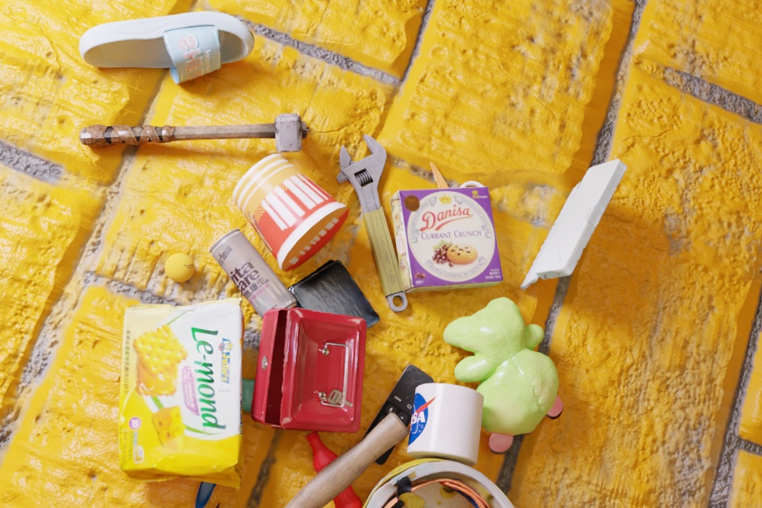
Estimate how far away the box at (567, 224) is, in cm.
111.2
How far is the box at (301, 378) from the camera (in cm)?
99.9
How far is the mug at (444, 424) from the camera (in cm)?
102.4
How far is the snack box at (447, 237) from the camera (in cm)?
111.1
